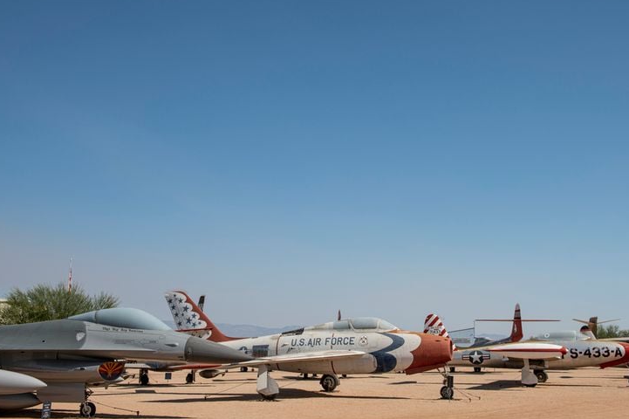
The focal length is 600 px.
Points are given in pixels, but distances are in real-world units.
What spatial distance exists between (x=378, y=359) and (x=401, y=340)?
36.3 inches

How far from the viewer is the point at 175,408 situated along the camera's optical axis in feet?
50.0

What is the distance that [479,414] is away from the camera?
1337cm

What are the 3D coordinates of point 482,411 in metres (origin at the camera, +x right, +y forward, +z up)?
(3.93, 13.91, -4.71)

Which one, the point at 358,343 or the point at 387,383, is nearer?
the point at 358,343

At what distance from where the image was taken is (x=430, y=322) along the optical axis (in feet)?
119

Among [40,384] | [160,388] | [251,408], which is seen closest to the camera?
[40,384]

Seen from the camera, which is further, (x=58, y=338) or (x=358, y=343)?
(x=358, y=343)

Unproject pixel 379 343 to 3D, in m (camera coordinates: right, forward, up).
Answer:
(2.02, 18.68, -4.18)

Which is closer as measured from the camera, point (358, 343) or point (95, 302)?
point (358, 343)

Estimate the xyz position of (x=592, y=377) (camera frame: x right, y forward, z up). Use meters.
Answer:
(13.56, 28.75, -8.19)

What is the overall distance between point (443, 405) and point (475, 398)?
8.39 feet

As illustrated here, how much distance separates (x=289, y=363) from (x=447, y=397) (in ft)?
16.4

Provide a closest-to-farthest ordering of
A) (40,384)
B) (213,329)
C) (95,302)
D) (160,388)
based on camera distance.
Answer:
(40,384), (160,388), (213,329), (95,302)

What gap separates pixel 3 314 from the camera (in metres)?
35.7

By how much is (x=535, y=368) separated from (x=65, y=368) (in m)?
18.3

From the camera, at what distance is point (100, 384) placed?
13.4 meters

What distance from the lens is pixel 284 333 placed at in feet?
69.2

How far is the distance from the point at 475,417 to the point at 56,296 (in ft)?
96.5

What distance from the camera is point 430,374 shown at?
32.3m

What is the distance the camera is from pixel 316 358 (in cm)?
1847

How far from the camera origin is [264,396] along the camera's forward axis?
17402 mm

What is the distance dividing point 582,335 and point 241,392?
1626 centimetres
